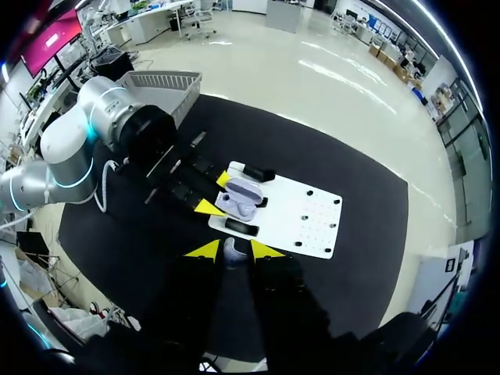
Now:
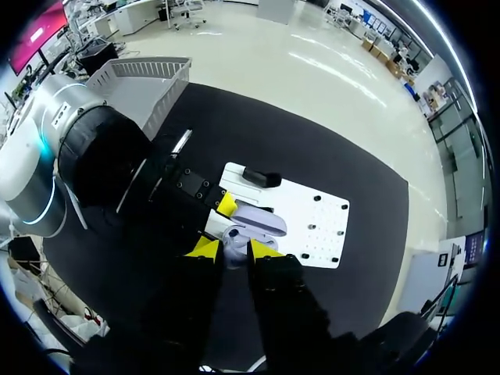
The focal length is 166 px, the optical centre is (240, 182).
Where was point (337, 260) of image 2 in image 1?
[330, 251]
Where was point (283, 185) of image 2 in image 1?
[278, 180]
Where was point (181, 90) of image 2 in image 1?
[193, 100]
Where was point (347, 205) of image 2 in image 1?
[339, 200]
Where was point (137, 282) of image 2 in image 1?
[148, 262]
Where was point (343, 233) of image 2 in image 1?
[335, 225]
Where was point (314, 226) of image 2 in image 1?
[306, 217]
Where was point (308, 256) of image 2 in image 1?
[300, 244]
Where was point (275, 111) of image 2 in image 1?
[274, 118]
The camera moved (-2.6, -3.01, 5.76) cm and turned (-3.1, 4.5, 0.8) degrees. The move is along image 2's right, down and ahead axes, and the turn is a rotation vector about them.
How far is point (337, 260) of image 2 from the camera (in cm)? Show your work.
Same point in image 1: (330, 251)
Lens distortion: too large to triangulate
Estimated depth ≈ 28.6 cm
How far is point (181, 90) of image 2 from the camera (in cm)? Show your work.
Same point in image 1: (193, 100)
Lens distortion: too large to triangulate
Estimated depth ≈ 35.2 cm
